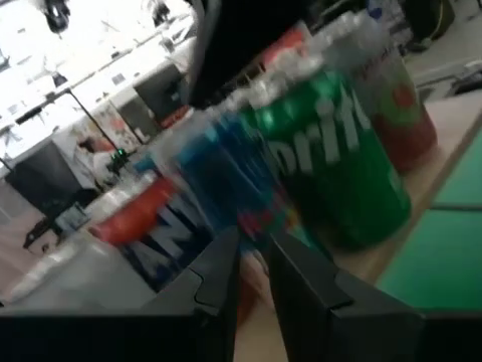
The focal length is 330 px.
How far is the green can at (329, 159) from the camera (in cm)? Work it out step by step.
Physical size: about 12.6 cm
Opposite edges: (284, 74), (375, 243)
Size in pixels = sqrt((375 - 284)^2 + (243 - 74)^2) = 192 px
Depth = focal length * physical size / size in pixels = 330 * 12.6 / 192 = 21.7 cm
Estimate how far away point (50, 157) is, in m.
3.659
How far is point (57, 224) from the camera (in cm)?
267.8
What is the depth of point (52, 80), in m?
3.861
